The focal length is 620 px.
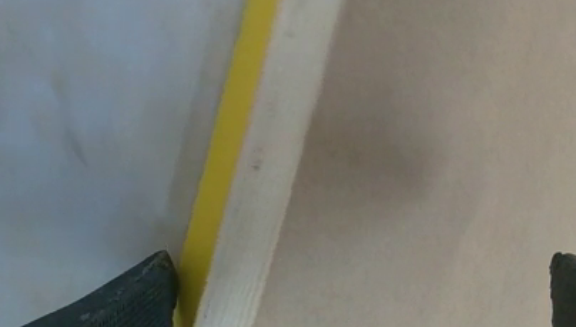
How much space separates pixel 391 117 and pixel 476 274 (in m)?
0.068

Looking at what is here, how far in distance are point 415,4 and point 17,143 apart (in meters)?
0.100

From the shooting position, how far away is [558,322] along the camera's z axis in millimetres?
132

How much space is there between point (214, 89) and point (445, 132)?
0.070 metres

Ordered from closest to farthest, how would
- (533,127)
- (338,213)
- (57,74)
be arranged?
(57,74), (338,213), (533,127)

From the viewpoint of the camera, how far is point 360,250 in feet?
0.578

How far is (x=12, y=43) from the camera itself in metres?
0.130

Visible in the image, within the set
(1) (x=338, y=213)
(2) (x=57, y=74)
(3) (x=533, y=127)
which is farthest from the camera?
(3) (x=533, y=127)

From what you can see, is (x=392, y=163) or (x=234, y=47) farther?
(x=392, y=163)

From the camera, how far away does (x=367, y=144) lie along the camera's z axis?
0.167 m

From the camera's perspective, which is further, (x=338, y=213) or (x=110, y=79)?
(x=338, y=213)

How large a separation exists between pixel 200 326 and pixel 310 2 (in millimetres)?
81

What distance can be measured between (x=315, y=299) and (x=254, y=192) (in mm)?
43

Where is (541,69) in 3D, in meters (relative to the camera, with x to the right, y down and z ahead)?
(0.079, -0.029, 0.184)

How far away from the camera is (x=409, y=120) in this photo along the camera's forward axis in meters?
0.170

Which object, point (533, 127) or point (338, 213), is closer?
point (338, 213)

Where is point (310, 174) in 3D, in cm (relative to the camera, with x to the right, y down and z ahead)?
(0.6, 0.3, 16.3)

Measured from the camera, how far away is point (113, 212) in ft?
0.481

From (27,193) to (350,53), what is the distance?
8.1 centimetres

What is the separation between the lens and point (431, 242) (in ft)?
0.611

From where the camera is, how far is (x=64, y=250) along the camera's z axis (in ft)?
0.476

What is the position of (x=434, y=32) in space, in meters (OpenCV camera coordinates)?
(0.040, -0.036, 0.165)

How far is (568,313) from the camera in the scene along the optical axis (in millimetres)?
126
